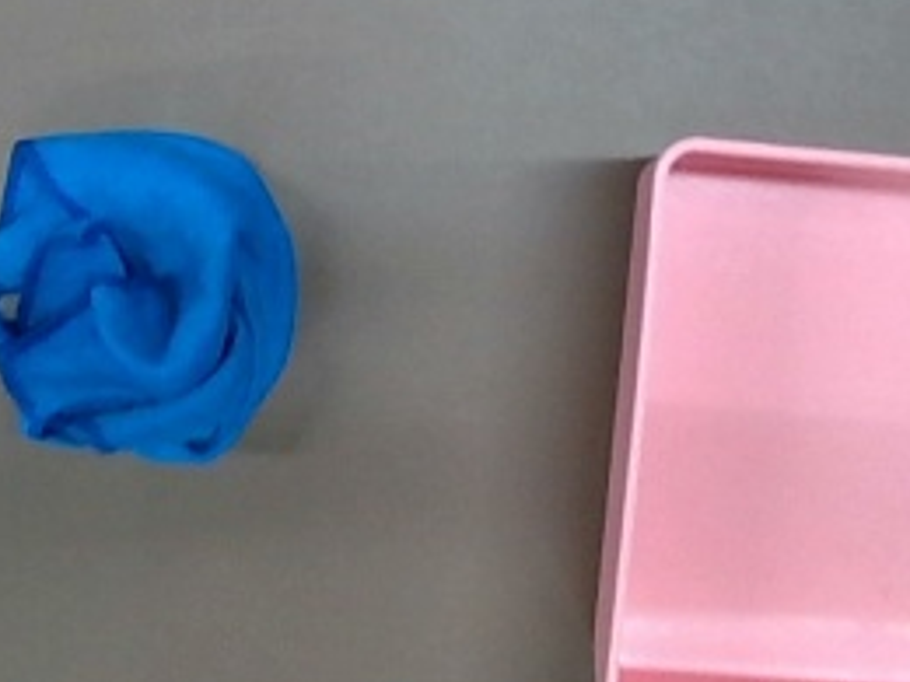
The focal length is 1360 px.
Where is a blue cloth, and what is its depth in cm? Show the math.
Pixel: (131, 309)
Endpoints: (97, 451), (156, 134)
Span in the image = √((156 - 97)² + (451 - 134)²) = 322 px
True span ≈ 12.7 cm
Depth = focal length · true span / span in the image = 1360 · 12.7 / 322 = 53.6 cm
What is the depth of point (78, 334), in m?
0.529
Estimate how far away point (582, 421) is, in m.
0.577
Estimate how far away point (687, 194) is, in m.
0.567
